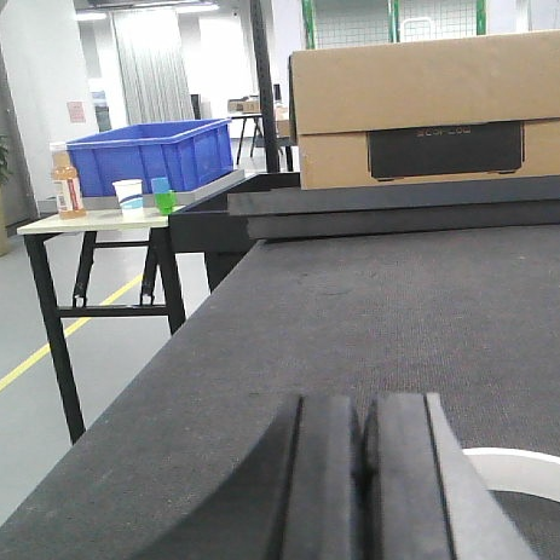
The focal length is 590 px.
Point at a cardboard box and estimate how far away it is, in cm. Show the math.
Position in the image: (377, 123)
Opposite edges: (441, 40), (451, 180)
Apparent size = sqrt((451 - 441)^2 + (180 - 40)^2) = 140 px
Actual size: about 21.3 cm
Distance = focal length * actual size / apparent size = 590 * 21.3 / 140 = 89.8 cm
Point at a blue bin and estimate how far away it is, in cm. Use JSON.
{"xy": [189, 151], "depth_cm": 160.7}
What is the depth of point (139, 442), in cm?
43.8
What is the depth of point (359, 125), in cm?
93.7
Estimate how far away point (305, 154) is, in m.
0.964
